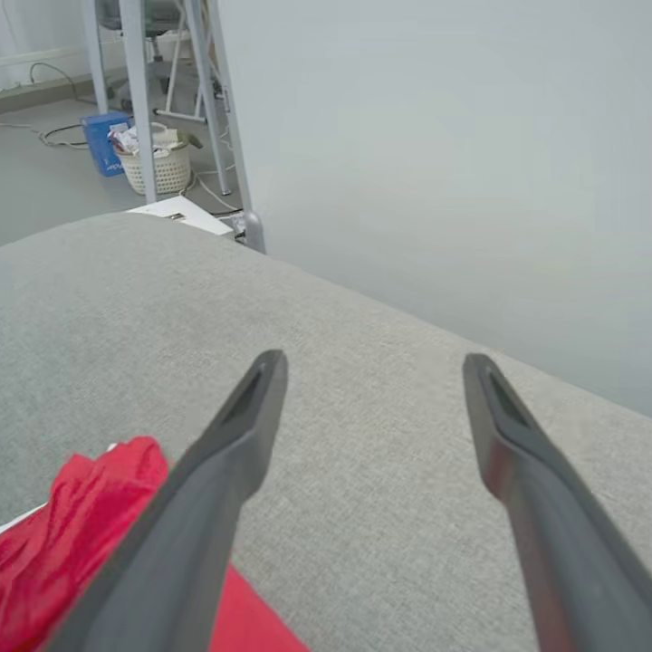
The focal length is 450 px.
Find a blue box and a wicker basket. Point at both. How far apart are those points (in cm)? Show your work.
Blue box: pixel (95, 123), depth ≈ 163.5 cm
Wicker basket: pixel (172, 166), depth ≈ 149.0 cm
Offset across the image ≈ 41.4 cm
Depth offset = 163.5 - 149.0 = 14.5 cm
Distance = sqrt(offset across the image^2 + depth offset^2) = sqrt(41.4^2 + 14.5^2) = 43.9 cm
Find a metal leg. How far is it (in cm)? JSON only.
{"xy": [136, 73], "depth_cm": 110.5}
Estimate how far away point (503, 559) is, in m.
0.238
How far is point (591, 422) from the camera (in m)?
0.327
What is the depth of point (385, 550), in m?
0.241
